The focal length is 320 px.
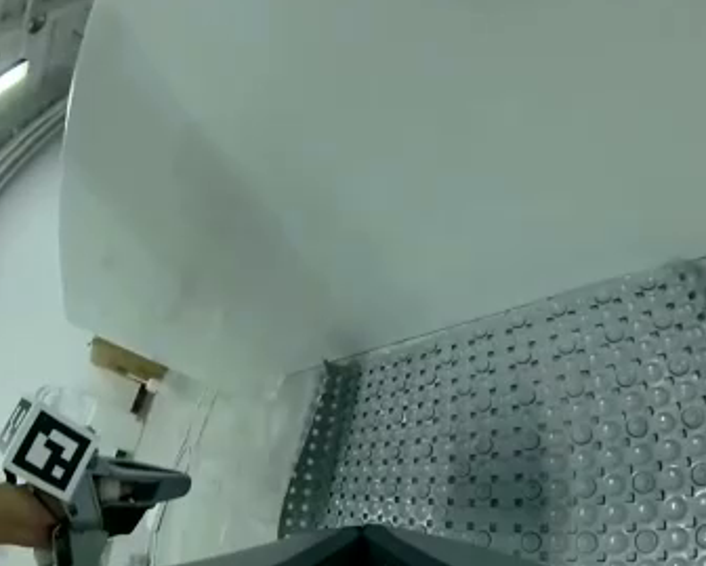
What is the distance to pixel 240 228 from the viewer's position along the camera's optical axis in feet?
1.465

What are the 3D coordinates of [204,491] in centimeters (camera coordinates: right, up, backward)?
(-48.0, -62.2, -80.3)

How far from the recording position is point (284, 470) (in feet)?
1.900

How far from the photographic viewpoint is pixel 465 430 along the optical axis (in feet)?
1.155

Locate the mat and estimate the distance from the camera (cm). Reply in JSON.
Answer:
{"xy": [580, 432], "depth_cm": 25.8}

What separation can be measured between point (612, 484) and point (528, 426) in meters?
0.111

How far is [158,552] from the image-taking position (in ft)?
2.777

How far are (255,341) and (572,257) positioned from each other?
1.945ft

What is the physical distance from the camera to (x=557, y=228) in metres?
0.327

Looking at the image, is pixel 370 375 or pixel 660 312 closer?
pixel 660 312

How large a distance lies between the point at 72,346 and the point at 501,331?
11.896 feet

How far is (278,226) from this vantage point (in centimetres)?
43.3

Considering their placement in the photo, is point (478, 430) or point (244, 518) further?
point (244, 518)

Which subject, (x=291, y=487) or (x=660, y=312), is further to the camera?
(x=291, y=487)

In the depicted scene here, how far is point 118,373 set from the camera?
2.543 m

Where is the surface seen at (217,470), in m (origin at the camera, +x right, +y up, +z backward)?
(-0.422, -0.541, -0.808)

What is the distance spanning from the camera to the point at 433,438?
0.374 metres

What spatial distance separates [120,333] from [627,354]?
1.083 meters
